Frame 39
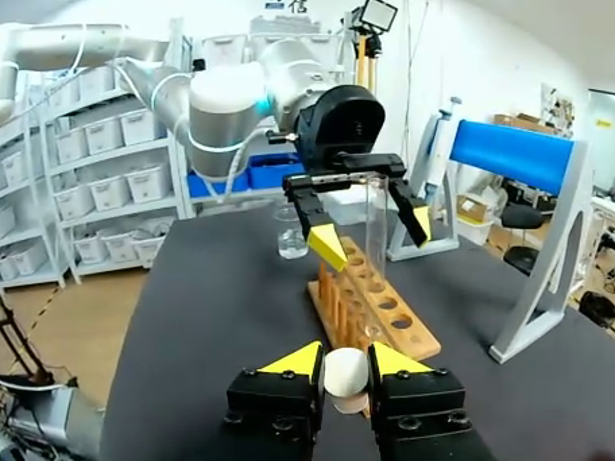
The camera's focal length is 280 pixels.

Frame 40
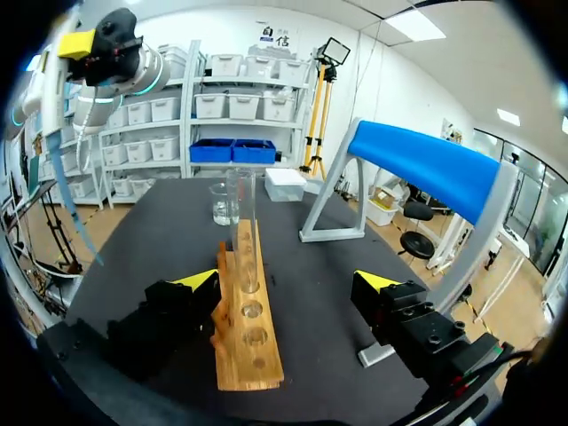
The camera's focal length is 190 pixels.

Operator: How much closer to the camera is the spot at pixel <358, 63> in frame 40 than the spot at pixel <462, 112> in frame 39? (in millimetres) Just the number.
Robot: 705
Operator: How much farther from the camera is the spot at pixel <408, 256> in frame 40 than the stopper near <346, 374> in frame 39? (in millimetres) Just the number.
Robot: 1458
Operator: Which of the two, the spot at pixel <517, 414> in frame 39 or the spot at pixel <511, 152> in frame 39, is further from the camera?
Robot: spot at pixel <511, 152> in frame 39
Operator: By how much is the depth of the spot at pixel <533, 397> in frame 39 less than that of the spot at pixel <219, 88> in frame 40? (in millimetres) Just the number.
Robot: 1499
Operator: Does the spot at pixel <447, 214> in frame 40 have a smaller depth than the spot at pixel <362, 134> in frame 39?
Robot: no
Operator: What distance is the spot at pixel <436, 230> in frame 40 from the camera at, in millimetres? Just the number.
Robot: 2098
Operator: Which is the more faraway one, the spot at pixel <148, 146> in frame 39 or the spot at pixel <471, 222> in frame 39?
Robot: spot at pixel <471, 222> in frame 39
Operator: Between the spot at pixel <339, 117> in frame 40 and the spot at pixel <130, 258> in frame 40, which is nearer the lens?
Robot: spot at pixel <130, 258> in frame 40
